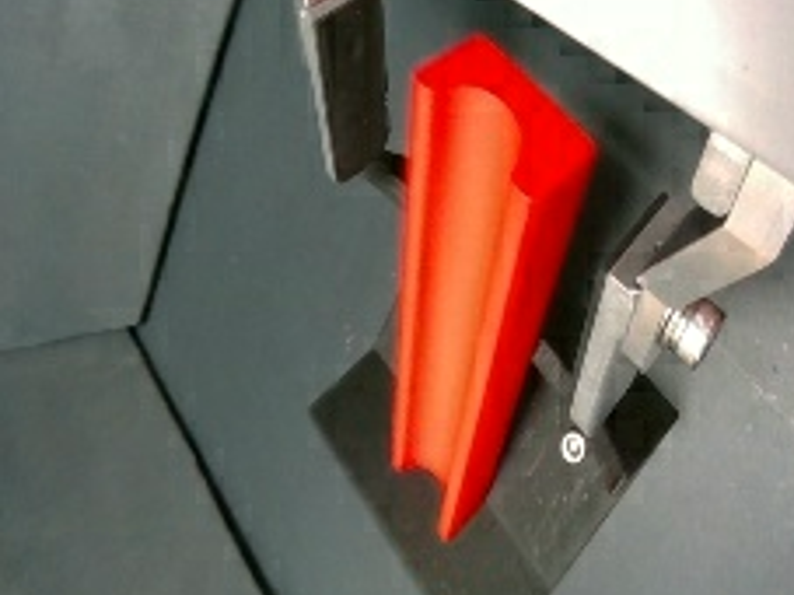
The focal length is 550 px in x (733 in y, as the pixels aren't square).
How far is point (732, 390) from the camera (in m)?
0.19
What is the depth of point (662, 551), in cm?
21.1
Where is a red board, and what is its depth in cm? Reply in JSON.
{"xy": [498, 176], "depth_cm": 13.3}
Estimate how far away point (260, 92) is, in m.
0.31
